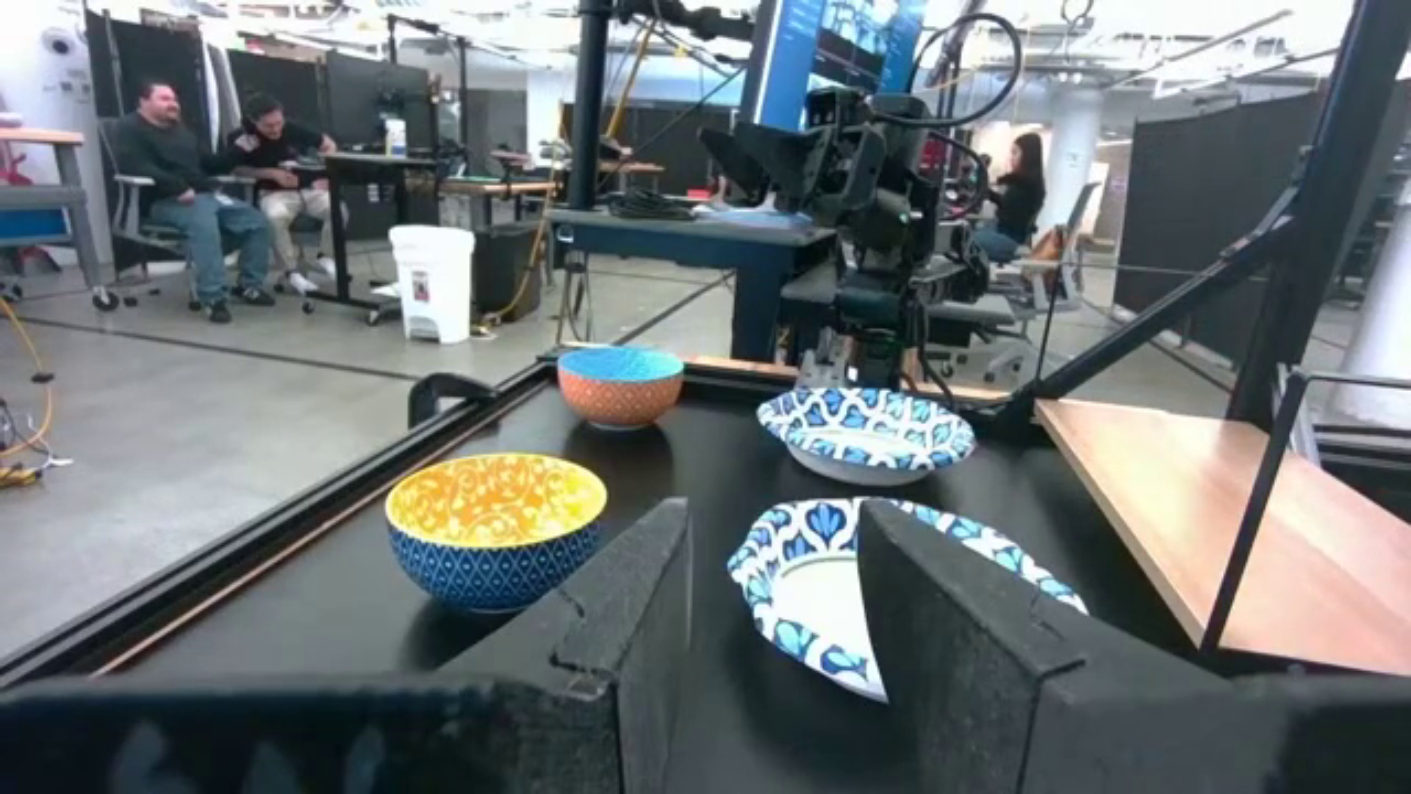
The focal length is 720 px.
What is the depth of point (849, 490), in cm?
57.0
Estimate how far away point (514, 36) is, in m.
5.12
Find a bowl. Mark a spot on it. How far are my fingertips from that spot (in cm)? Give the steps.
Where the fingertips would meet: pixel (778, 530), depth: about 11.0 cm
Bowl: pixel (492, 514), depth: about 45.1 cm
Ahead = object depth - fingertip depth = 45.1 - 11.0 = 34.1 cm
Right of the fingertips: about -14.8 cm
Down from the fingertips: about 5.0 cm
Straight-line distance = sqrt(ahead^2 + right^2 + down^2) = sqrt(34.1^2 + (-14.8)^2 + 5.0^2) = 37.5 cm
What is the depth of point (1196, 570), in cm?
39.6
